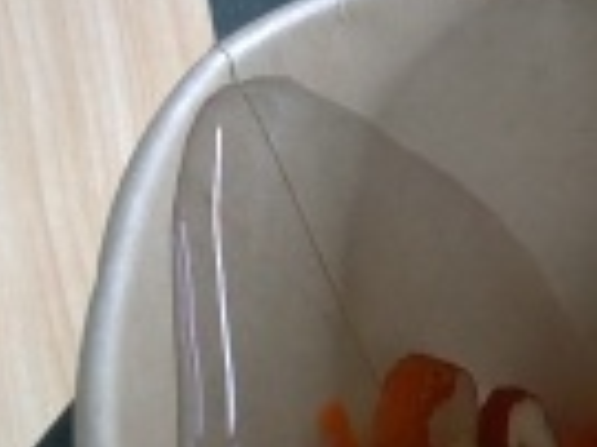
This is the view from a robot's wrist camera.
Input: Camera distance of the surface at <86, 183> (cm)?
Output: 45.4
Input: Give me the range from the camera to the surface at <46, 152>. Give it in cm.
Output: 44.2
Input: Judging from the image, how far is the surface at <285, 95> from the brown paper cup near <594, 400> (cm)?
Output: 7.1
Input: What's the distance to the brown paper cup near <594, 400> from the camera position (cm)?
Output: 13.4
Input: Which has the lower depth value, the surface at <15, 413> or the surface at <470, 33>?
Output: surface at <470, 33>
